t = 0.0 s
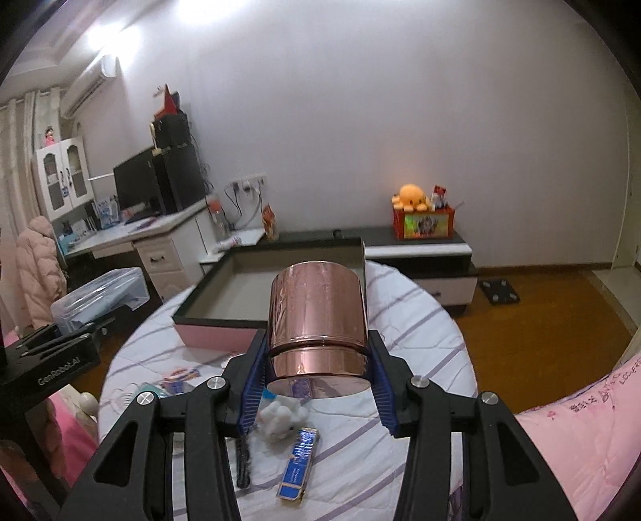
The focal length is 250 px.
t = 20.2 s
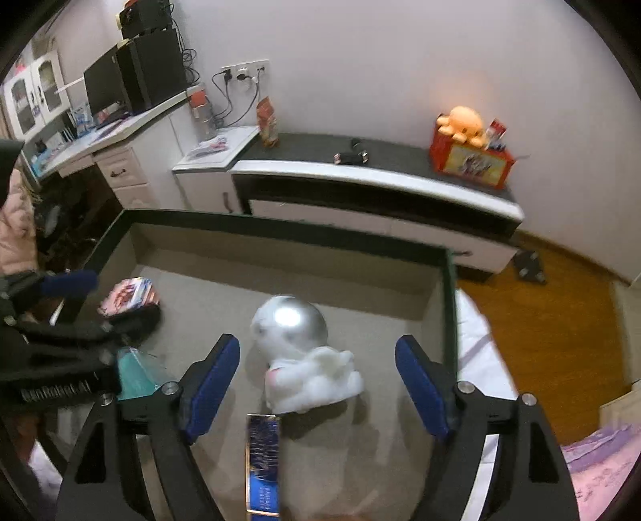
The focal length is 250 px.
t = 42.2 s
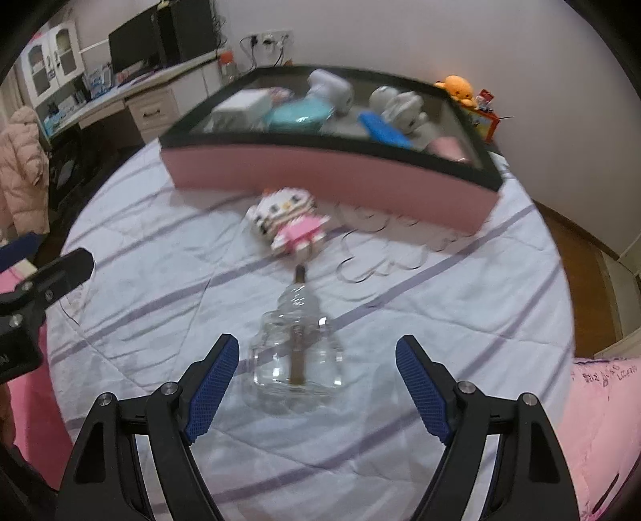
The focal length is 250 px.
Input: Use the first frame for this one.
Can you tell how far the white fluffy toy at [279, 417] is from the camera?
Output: around 0.197 m
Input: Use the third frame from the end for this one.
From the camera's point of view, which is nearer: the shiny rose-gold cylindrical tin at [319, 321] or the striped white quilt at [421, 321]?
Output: the shiny rose-gold cylindrical tin
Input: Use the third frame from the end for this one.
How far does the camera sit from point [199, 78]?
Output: around 1.058 m
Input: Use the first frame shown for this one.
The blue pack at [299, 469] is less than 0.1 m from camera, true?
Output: no
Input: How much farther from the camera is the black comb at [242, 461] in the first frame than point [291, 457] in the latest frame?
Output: 0.081 m
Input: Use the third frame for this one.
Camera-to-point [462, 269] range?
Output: around 0.155 m
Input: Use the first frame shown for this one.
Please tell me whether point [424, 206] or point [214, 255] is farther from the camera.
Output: point [214, 255]
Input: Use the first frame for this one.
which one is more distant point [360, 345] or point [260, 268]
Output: point [260, 268]
